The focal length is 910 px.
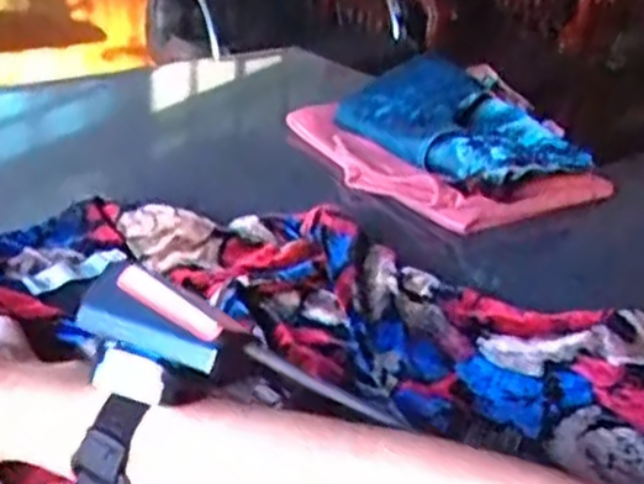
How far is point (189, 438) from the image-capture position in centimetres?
33.4

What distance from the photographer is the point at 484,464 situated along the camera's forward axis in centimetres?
28.1

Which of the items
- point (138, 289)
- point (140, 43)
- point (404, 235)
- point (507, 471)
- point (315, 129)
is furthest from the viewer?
point (140, 43)

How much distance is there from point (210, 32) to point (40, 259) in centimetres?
135.1

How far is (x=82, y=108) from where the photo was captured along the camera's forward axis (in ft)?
7.12

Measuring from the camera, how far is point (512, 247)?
69.3cm

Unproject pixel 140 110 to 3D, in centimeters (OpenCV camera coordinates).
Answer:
(-43.9, -31.8, 222.6)

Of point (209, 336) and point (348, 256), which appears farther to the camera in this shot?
point (348, 256)

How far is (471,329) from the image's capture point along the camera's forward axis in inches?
21.10

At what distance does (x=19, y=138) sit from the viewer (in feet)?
7.06

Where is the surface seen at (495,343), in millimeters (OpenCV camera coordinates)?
(102, 60, 527)

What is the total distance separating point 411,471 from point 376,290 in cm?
27.1

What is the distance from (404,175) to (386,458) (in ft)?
1.45

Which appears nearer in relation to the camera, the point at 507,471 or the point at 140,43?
the point at 507,471

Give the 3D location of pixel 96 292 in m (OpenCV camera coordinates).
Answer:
(-0.088, 0.020, 0.360)

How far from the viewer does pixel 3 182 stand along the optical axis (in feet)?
7.18

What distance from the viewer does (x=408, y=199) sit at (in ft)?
2.28

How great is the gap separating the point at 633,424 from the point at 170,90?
1.85 metres

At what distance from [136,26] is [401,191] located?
1526mm

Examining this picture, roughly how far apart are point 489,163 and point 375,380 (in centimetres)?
25.2

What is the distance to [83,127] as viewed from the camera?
2205 millimetres

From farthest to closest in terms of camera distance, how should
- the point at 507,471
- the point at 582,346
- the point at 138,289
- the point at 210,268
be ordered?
the point at 210,268, the point at 582,346, the point at 138,289, the point at 507,471

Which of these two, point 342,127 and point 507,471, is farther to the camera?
point 342,127
